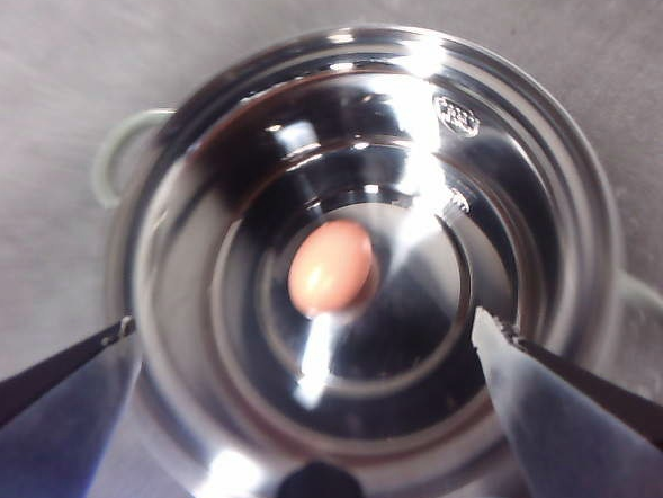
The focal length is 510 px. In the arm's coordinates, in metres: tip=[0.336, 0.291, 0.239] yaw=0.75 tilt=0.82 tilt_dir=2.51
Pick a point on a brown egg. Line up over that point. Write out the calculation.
Brown egg: pixel (331, 266)
Where the gripper would land: (366, 405)
Gap right in the picture ≈ -0.013 m
Gap up in the picture ≈ 0.067 m
Picture right, in the arm's axes = (cos(yaw), sin(yaw)) = (cos(0.75), sin(0.75)) = (0.732, 0.682)
Picture up, in the arm's axes = (-sin(yaw), cos(yaw)) = (-0.682, 0.732)
Move = gap right · picture right + gap up · picture up = -0.013 · (0.732, 0.682) + 0.067 · (-0.682, 0.732) = (-0.055, 0.040) m
Goal = tip + move = (0.336, 0.291) + (-0.055, 0.040) = (0.281, 0.331) m
Distance to move = √((-0.055)² + 0.040²) = 0.068 m
Lined up already (within 0.02 m)? 0.068 ≥ 0.02, so no
